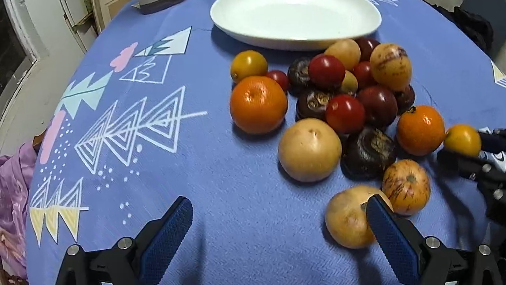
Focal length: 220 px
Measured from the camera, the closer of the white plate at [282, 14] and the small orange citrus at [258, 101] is the small orange citrus.
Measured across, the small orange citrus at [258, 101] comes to 4.5 cm.
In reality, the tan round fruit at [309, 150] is 4.3 cm wide.
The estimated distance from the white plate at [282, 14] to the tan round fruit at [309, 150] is 26.7 cm.
